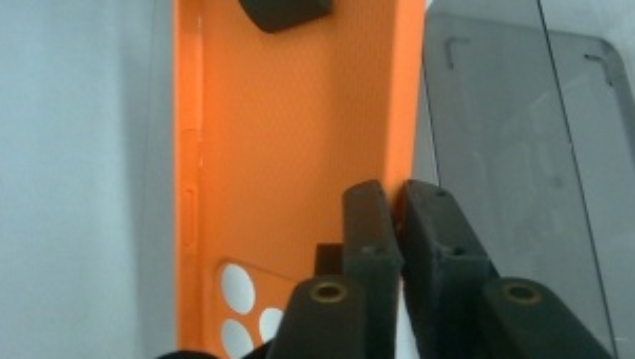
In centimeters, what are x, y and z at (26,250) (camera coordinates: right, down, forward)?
(-12.0, 2.9, 19.6)

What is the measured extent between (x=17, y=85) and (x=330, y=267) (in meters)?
0.198

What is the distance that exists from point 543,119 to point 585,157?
0.456 feet

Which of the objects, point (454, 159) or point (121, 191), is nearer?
point (121, 191)

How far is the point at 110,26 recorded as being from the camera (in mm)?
236

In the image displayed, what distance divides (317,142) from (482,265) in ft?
0.217

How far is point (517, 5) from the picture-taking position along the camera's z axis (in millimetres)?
184

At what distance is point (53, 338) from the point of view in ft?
0.616

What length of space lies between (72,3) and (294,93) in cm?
16.4

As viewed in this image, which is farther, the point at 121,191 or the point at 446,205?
the point at 121,191

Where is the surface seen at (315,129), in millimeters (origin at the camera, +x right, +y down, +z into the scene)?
(0, -14, 127)

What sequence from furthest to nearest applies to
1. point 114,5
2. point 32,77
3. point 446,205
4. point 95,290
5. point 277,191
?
1. point 114,5
2. point 32,77
3. point 95,290
4. point 277,191
5. point 446,205

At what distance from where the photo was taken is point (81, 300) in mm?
195

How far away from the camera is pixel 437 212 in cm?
8.8

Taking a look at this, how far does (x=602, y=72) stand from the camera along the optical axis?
30.7cm

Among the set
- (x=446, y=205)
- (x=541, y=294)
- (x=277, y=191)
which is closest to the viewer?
(x=541, y=294)

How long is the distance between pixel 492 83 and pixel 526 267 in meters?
0.083

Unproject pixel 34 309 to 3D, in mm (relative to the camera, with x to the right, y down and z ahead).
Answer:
(-113, 53, 190)

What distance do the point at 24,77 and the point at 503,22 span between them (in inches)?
8.46

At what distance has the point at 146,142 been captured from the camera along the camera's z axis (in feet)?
0.729

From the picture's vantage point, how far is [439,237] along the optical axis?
78 millimetres

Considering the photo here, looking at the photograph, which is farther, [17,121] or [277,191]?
[17,121]

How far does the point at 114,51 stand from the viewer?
233mm
